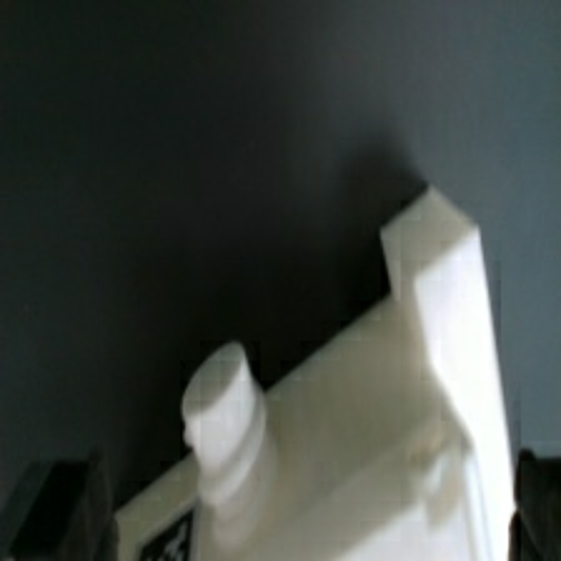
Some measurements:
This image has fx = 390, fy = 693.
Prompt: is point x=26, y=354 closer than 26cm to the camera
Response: Yep.

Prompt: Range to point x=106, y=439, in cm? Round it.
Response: 15cm.

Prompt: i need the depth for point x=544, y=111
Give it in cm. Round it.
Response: 14cm.

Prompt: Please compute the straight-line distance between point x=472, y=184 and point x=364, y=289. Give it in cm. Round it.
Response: 4cm.

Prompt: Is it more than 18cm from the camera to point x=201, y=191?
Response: Nope.

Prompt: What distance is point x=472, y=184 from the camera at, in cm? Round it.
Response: 15cm.

